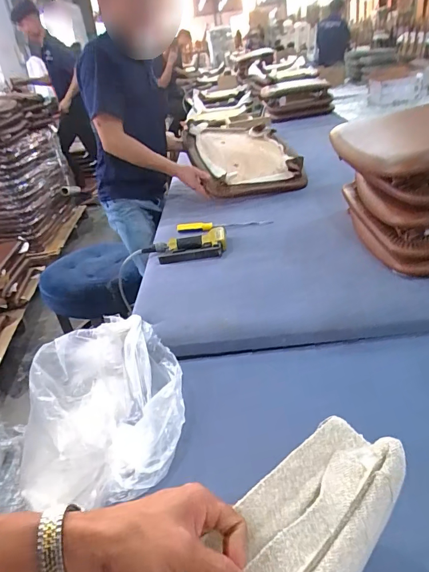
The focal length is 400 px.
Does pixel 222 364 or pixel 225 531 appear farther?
pixel 222 364

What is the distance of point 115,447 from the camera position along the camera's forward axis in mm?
684

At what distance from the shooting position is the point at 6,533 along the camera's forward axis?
278 millimetres

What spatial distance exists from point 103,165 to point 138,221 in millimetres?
257

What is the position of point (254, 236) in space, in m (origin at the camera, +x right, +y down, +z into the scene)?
(0.123, -0.151, 1.231)

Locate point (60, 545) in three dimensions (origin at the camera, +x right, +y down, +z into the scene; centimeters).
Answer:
(-10.5, 17.7, 27.5)

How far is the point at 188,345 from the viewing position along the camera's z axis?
0.86m

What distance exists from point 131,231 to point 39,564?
1.27 metres

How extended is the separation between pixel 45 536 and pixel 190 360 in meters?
0.59

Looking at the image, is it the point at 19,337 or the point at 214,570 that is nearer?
the point at 214,570

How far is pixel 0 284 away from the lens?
231.0cm

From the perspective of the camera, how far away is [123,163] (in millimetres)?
1459

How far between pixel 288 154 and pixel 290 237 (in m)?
0.49

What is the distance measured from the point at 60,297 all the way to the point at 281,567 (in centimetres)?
143.8

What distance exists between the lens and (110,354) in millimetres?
1154

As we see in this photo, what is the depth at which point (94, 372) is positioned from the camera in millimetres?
1204

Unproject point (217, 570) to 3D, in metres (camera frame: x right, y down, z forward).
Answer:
(0.002, 0.194, 0.275)

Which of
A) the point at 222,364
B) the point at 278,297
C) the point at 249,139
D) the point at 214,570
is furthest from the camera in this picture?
the point at 249,139

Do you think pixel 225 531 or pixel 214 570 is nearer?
pixel 214 570

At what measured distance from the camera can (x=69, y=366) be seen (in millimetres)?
1225

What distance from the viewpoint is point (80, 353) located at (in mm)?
1219

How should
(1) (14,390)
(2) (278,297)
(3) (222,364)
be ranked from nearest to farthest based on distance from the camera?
(3) (222,364) < (2) (278,297) < (1) (14,390)
